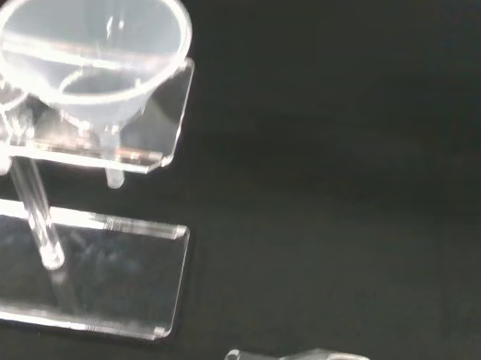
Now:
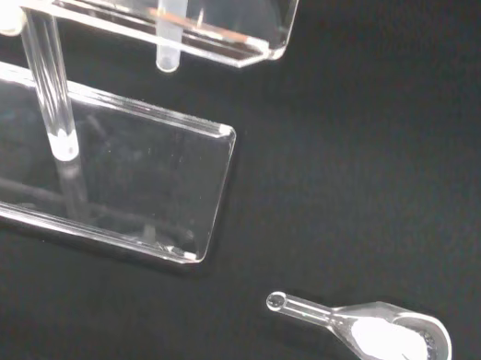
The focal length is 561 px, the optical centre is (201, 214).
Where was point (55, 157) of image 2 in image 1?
[45, 266]
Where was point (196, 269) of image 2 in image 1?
[165, 342]
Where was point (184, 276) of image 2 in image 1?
[156, 349]
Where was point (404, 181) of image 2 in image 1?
[330, 253]
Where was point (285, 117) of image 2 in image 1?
[228, 214]
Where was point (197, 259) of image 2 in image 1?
[165, 333]
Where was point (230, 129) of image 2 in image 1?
[185, 228]
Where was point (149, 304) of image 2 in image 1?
out of view
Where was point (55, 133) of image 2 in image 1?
[44, 247]
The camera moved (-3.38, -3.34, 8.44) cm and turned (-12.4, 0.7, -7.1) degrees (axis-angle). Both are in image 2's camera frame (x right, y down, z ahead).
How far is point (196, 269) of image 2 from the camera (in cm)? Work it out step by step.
In image 1: (165, 342)
Lens distortion: small
Without the rotation = (165, 342) rotated by (12.4, -0.7, 7.1) degrees = (151, 213)
Disparity in y = 213 − 269 = -56 px
Pixels from centre = 213 − 214 = -1 px
Depth = (focal length × move down − pixels from centre × move ahead) ÷ disparity = (561 × (-3.34) − (-1) × 8.44) ÷ (-56) = (-1873.74 − (-8.44)) ÷ (-56) = -1865.3 ÷ (-56) = 33.3 cm
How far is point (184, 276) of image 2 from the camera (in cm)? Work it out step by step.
In image 1: (156, 349)
Lens distortion: small
Without the rotation = (156, 349) rotated by (12.4, -0.7, 7.1) degrees = (142, 219)
Disparity in y = 219 − 276 = -57 px
Pixels from centre = 219 − 214 = 5 px
Depth = (focal length × move down − pixels from centre × move ahead) ÷ disparity = (561 × (-3.34) − 5 × 8.44) ÷ (-57) = (-1873.74 − 42.2) ÷ (-57) = -1915.94 ÷ (-57) = 33.6 cm
